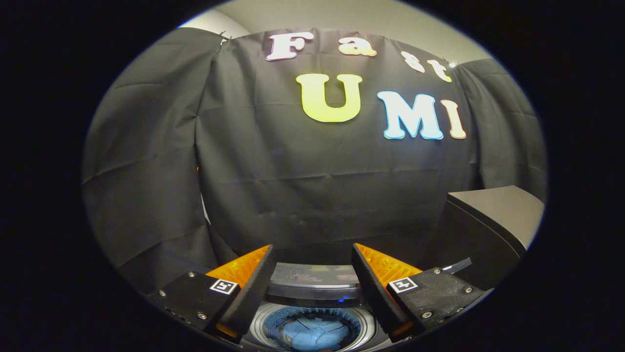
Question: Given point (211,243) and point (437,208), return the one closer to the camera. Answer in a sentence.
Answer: Point (211,243) is closer.

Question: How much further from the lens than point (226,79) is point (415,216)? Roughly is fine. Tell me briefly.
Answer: Around 23 centimeters deeper.

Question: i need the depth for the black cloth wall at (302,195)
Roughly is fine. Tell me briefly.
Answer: Roughly 73 centimeters.

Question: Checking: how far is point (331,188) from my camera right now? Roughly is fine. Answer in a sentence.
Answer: It's 75 centimeters away.

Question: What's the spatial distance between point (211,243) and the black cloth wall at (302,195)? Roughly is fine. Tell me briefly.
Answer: Best guess: 53 centimeters.

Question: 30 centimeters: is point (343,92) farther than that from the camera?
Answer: yes

